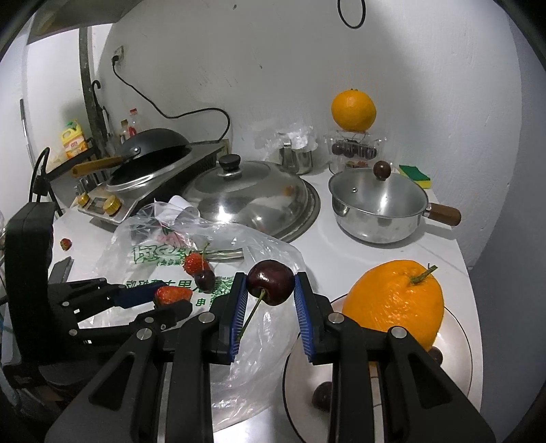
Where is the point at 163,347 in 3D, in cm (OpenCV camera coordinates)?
(-4.0, 4.7, 6.2)

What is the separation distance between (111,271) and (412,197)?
1.528ft

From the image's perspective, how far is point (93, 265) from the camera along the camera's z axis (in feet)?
1.025

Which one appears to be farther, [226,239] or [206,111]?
[206,111]

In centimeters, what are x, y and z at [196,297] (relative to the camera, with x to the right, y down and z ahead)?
(-9.6, 9.7, 25.0)

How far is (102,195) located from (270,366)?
53.4 centimetres

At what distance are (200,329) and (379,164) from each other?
0.303 metres

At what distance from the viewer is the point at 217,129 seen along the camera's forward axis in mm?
646

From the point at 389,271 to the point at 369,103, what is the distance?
1.129 ft

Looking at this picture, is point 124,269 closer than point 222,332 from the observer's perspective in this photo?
No

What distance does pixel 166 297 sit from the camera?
0.160m

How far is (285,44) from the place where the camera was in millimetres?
412

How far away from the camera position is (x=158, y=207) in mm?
301

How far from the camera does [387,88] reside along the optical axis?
38.5 cm

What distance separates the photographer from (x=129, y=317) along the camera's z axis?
0.219m

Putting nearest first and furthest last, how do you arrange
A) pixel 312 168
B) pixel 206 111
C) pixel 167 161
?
1. pixel 167 161
2. pixel 312 168
3. pixel 206 111

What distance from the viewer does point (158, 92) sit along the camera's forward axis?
2.062 feet

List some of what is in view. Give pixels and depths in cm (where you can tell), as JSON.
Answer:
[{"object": "large steel lid", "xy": [248, 194], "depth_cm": 33.9}, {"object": "stray strawberry", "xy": [65, 243]}, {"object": "lidded steel saucepan", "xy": [378, 200], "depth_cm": 31.6}, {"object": "orange", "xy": [353, 109], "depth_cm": 33.3}, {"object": "white plate", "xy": [457, 337]}, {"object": "black pan", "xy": [149, 149], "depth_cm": 49.8}]
